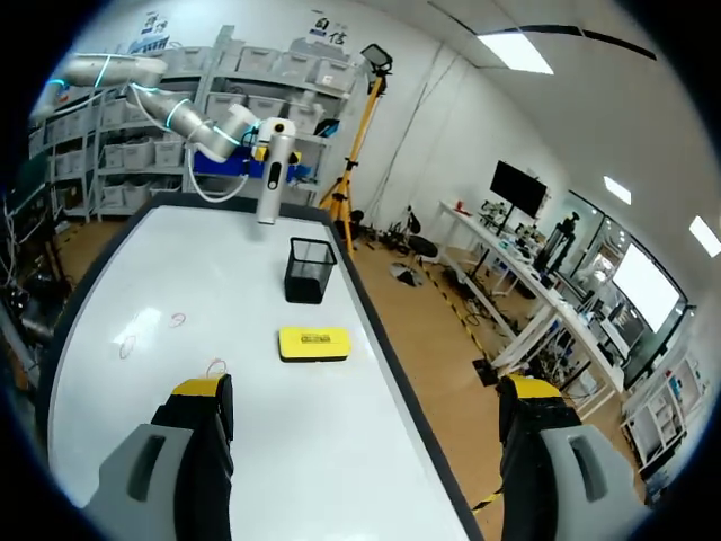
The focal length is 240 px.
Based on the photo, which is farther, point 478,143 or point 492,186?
point 478,143

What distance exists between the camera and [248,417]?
23.2 cm

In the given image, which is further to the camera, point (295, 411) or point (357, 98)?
point (357, 98)

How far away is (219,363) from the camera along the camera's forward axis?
27.2cm

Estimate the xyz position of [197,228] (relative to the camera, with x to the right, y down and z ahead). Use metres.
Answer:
(-0.436, -0.123, 0.492)

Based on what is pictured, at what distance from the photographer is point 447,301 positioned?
2.21 m

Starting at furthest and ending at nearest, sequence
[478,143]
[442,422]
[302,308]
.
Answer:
[478,143] > [442,422] > [302,308]

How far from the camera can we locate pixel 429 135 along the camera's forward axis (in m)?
2.33

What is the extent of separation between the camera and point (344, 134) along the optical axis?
2030 mm

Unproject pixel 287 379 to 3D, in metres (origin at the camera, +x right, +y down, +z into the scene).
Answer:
(-0.111, 0.146, 0.301)

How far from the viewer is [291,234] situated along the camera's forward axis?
0.63 m

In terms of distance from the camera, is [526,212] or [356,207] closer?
[526,212]

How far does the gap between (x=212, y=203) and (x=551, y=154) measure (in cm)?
509.7

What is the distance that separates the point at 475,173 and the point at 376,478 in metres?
3.45

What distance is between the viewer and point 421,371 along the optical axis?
4.610ft

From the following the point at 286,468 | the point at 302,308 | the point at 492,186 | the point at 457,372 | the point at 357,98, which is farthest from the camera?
the point at 492,186

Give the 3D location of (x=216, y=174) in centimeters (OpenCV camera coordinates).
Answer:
(-120.8, -82.1, 151.1)

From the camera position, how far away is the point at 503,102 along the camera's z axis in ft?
7.33

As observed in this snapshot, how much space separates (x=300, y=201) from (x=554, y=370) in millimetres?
3125

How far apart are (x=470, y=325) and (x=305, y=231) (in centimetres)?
185.8

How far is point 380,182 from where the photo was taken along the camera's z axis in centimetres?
251.5

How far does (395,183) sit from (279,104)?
1.58 metres

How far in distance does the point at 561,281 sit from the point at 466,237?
1.65 meters
